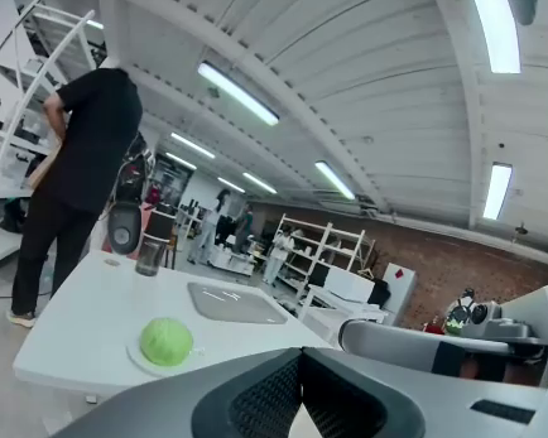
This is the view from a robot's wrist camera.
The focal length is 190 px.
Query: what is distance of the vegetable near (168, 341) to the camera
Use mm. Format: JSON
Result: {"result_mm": 273}
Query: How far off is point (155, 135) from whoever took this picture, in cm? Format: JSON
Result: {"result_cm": 514.4}
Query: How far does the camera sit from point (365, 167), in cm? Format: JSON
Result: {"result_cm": 317.6}
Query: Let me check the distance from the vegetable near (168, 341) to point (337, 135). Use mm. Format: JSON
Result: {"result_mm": 3173}
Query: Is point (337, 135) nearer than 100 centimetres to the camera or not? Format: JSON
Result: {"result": false}
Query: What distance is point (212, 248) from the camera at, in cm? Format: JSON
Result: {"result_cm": 405.4}
